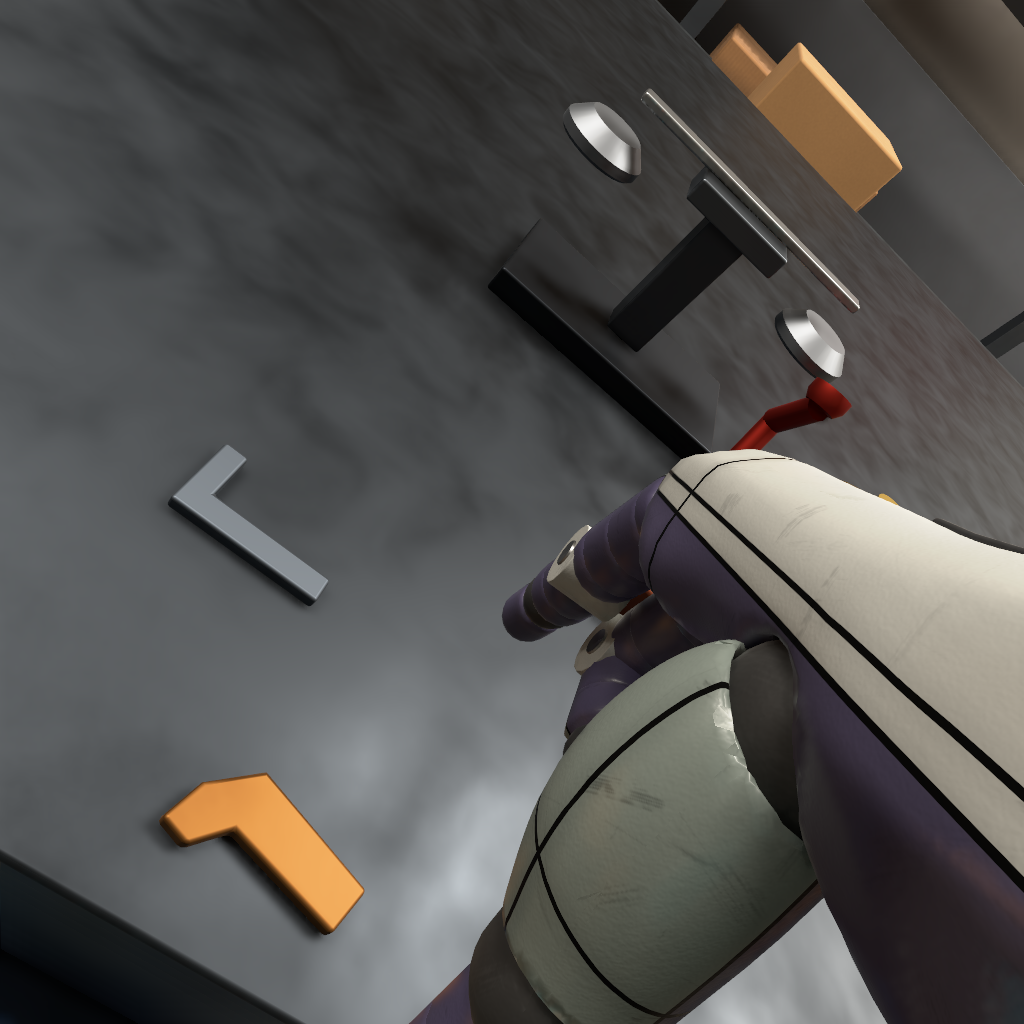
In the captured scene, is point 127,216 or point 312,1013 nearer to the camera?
point 312,1013

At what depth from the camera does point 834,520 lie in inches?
3.52

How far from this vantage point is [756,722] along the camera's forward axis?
0.078 m

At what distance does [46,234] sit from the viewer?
0.291 m

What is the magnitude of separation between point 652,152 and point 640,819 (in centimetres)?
92.0

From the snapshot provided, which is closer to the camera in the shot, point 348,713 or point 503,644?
point 348,713

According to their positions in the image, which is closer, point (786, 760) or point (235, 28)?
point (786, 760)

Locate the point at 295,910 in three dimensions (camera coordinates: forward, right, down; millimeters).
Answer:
(218, -61, 113)

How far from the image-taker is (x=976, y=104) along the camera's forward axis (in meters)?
2.764

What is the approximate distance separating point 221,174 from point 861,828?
40.3 cm

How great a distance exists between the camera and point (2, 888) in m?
0.197

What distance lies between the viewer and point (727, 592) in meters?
0.095

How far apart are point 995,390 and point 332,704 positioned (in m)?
1.579

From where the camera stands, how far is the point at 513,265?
473mm

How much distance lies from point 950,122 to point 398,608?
3.263 metres

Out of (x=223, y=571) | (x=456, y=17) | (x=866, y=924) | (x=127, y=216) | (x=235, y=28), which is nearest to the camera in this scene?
(x=866, y=924)

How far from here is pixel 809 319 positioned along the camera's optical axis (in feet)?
1.565

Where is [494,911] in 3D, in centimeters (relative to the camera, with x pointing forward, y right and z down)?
(25.5, -0.6, 13.2)

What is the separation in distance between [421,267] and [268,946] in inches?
13.68

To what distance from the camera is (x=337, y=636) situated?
275 millimetres

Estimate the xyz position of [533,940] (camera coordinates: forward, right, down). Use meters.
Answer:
(0.087, 0.002, 0.049)

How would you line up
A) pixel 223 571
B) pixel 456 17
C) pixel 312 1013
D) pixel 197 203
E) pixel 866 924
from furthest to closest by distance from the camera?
pixel 456 17 → pixel 197 203 → pixel 223 571 → pixel 312 1013 → pixel 866 924

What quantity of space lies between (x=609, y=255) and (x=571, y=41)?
45.6 cm
